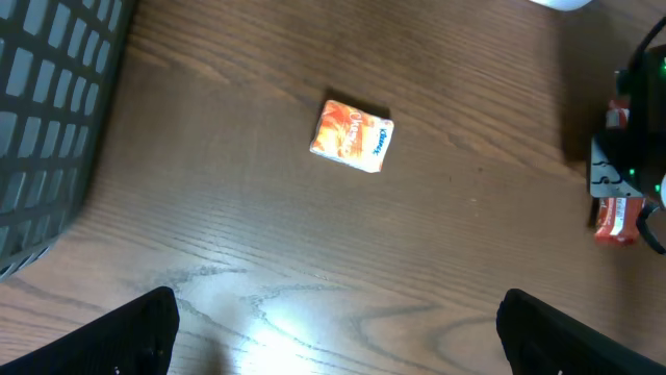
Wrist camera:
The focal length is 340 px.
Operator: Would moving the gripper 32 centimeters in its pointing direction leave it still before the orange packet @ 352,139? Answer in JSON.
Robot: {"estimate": false}
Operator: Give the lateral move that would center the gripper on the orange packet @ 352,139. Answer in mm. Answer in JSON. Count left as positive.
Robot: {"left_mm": -16}
